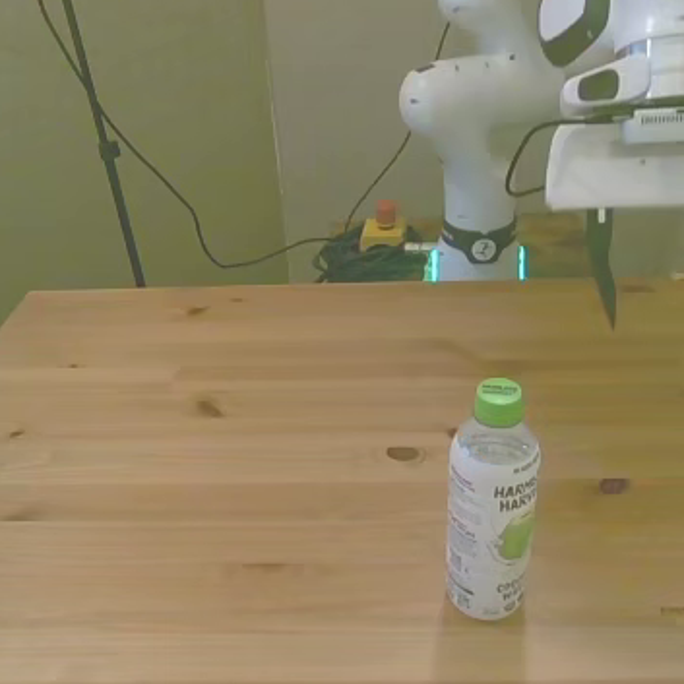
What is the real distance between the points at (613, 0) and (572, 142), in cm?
11.7
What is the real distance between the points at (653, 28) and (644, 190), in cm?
12.3
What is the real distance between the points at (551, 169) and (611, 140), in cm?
5.3
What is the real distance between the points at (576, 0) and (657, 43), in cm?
9.9
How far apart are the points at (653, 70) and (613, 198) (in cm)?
10.1
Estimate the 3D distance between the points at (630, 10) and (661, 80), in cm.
6.4
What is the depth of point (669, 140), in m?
0.609
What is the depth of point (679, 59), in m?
0.575
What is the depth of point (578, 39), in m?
0.654
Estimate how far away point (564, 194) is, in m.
0.628
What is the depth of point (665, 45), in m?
0.577
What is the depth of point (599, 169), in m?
0.620
